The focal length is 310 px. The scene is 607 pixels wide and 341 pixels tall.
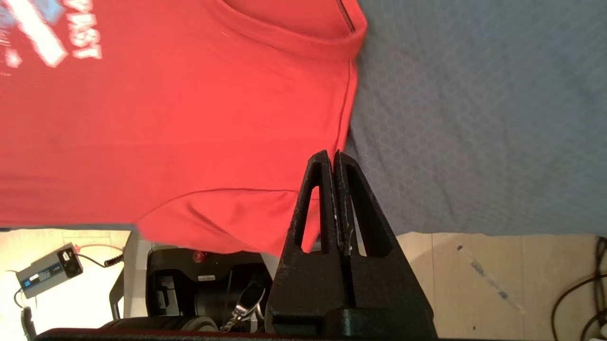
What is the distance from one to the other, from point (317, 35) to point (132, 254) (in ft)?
2.242

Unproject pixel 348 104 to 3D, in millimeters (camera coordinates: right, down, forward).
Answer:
(30, -48, 217)

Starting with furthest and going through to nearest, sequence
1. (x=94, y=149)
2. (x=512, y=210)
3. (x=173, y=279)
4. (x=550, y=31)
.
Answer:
1. (x=173, y=279)
2. (x=94, y=149)
3. (x=512, y=210)
4. (x=550, y=31)

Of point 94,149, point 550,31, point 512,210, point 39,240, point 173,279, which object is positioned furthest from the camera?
point 39,240

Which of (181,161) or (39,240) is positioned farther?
(39,240)

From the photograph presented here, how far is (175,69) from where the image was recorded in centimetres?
24.6

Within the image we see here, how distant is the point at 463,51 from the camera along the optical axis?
204 millimetres

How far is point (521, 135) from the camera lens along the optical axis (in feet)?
0.678

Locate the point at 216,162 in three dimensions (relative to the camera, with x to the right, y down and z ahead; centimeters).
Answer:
(-7.6, -0.7, 25.3)

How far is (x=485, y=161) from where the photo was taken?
0.219 metres

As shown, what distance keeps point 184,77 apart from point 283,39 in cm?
9.0

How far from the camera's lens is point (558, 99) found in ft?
0.643

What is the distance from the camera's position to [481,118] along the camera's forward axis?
210 millimetres

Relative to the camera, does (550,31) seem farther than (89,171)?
No

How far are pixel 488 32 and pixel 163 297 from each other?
0.785 metres

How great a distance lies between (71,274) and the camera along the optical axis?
1.004m

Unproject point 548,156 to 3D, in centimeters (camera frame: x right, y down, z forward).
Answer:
(16.8, -1.0, 20.8)

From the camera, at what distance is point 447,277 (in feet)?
2.487

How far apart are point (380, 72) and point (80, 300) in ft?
4.217

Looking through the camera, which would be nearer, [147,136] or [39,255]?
[147,136]

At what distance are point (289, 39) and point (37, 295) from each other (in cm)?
139.6

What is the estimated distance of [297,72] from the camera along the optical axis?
0.222 metres

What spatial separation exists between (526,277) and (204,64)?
33.17 inches
